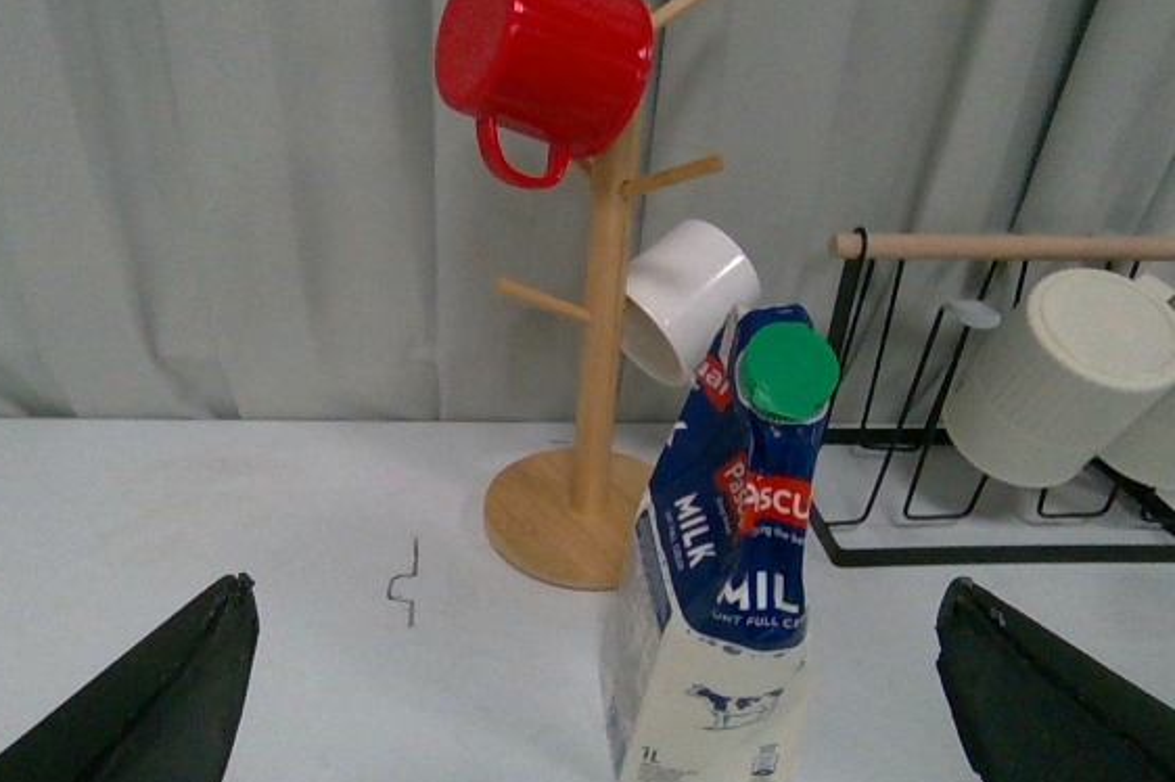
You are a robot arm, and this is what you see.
the green cap - width: 1.2 in
which nearer the green cap vs the cup at pixel (544, 51): The green cap
